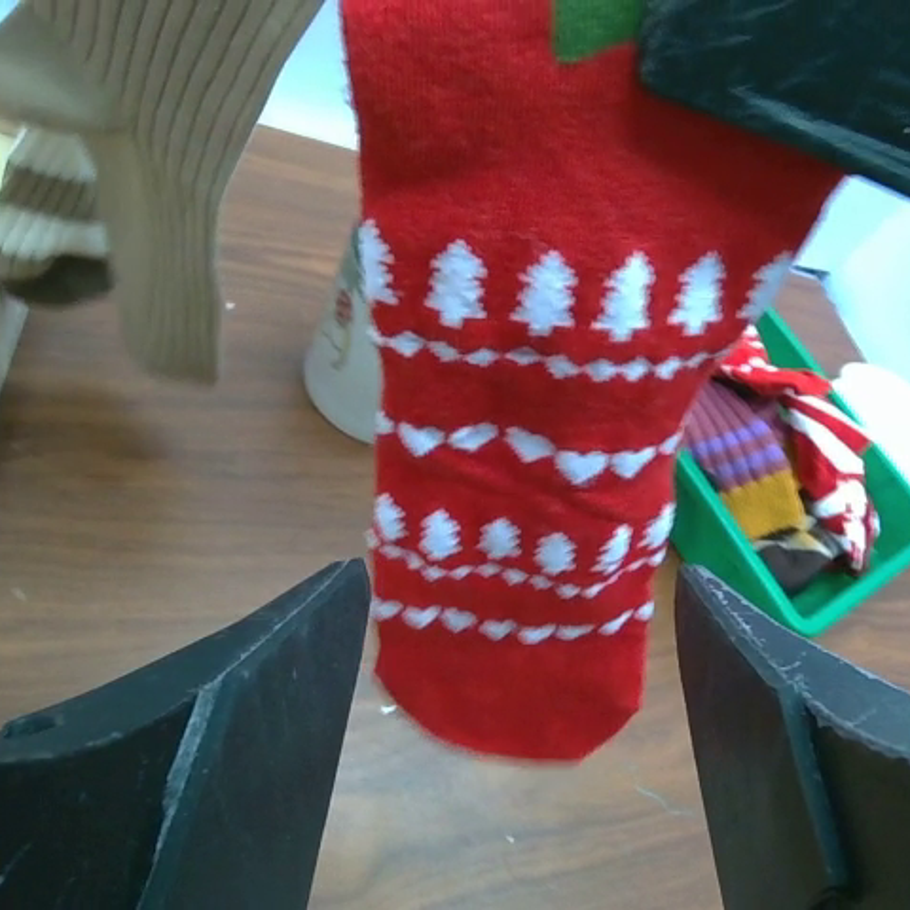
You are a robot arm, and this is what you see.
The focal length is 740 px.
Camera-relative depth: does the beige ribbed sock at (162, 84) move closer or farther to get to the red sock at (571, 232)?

closer

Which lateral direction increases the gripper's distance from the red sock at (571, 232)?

left

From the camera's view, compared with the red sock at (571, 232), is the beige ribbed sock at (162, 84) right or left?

left

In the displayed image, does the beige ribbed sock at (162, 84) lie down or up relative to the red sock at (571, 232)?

up

